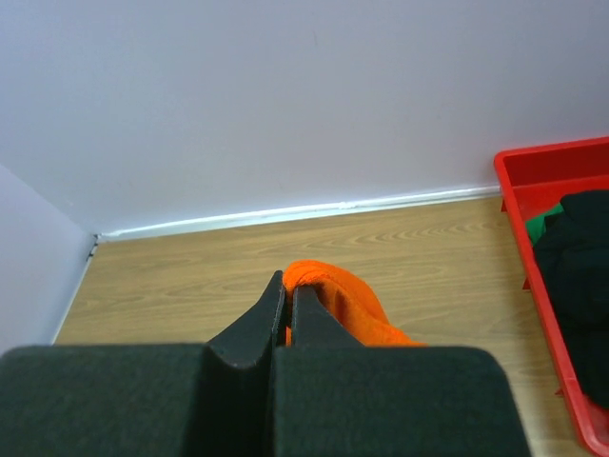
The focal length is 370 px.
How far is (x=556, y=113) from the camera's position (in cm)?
54.9

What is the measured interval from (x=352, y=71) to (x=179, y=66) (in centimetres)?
24.6

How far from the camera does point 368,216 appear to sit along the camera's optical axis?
0.704m

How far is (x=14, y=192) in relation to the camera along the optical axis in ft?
2.426

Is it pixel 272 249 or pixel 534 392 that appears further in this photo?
pixel 272 249

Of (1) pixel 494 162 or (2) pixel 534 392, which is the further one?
(1) pixel 494 162

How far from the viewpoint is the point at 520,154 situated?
595mm

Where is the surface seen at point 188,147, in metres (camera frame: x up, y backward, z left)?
(0.146, -0.654, 0.208)

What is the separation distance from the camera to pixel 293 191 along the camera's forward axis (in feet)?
2.395

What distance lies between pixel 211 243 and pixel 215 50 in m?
0.385

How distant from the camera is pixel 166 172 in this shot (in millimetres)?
711

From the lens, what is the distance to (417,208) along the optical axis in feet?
2.251

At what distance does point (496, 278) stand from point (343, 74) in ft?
1.252

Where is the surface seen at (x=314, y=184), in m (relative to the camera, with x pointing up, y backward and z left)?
(0.087, -0.708, -0.014)

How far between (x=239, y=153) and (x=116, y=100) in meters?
0.208

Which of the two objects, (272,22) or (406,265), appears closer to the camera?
(272,22)

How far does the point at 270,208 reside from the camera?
2.541 ft
